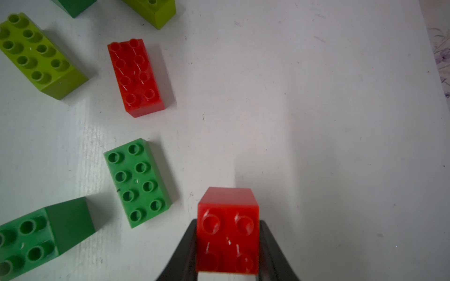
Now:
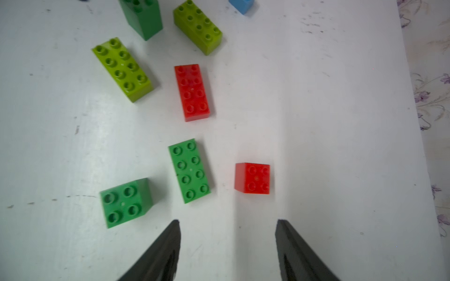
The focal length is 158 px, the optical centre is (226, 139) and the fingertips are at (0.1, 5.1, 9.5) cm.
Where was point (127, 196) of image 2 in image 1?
[27, 234]
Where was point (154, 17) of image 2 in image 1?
out of view
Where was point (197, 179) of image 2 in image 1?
[146, 192]
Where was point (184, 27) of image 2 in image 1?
out of view
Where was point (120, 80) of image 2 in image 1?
[28, 70]
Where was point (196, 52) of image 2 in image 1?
[144, 27]
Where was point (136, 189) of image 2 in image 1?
[43, 221]
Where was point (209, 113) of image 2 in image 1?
[162, 102]
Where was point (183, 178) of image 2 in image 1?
[126, 194]
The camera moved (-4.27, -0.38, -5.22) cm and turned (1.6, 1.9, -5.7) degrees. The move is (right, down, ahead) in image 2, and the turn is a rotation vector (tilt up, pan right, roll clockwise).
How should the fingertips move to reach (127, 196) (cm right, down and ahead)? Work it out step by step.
Same point in image 1: (27, 234)
Lens distortion: small
Corrected for the turn = (27, 234) rotated by (-1.6, -1.9, 5.7) degrees = (0, 223)
Parallax in x = 0 - 127 = -127 px
Pixels from centre = 0 - 226 = -226 px
Depth = (focal length * move right - pixels from centre * move ahead) / parallax = (158 * (-4.27) - (-226) * (-5.22)) / (-127) = (-674.66 - 1179.72) / (-127) = -1854.38 / (-127) = 14.6 cm
Right of the camera ~ -9.2 cm
Down from the camera ~ 5.0 cm
From the fingertips = (right, down, depth) - fingertips = (-9.2, 5.0, 14.6) - (0.1, 5.1, 9.5) = (-9.3, -0.1, 5.1) cm
Is that point where the fingertips would close? no
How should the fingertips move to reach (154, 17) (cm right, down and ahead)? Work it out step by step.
Same point in image 1: out of view, so can't triangulate
Depth ~ 19.8 cm
Right of the camera ~ -9.1 cm
Down from the camera ~ -14.3 cm
From the fingertips = (right, down, depth) - fingertips = (-9.1, -14.3, 19.8) - (0.1, 5.1, 9.5) = (-9.2, -19.4, 10.3) cm
Is that point where the fingertips would close? no
